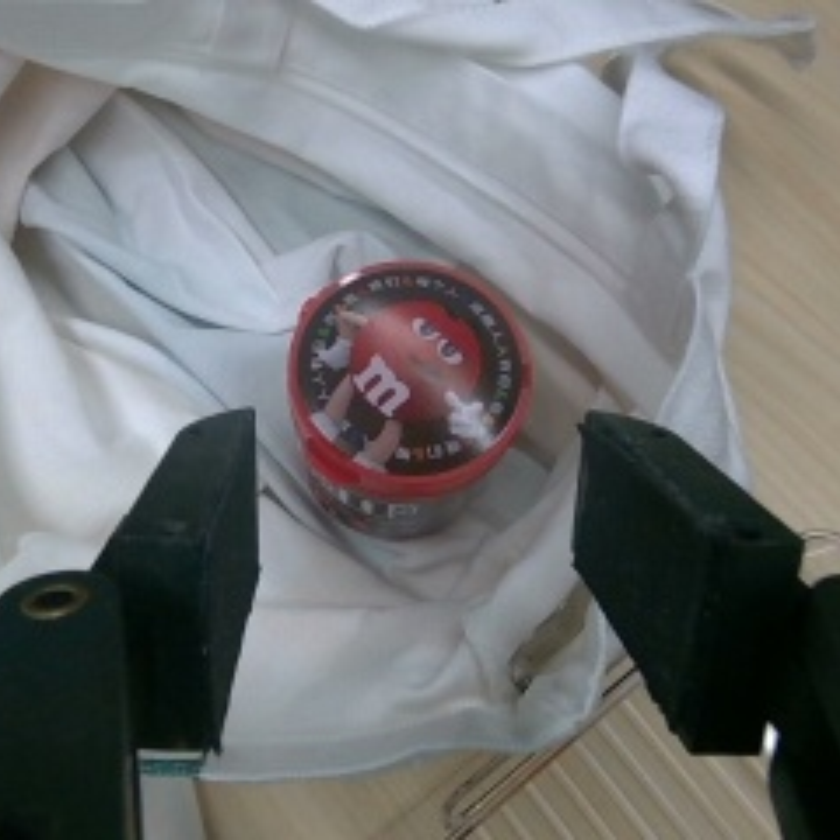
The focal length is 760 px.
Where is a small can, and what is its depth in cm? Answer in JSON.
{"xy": [407, 358], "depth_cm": 19.7}
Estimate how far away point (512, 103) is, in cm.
22.7
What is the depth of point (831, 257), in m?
0.301
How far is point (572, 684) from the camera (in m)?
0.146
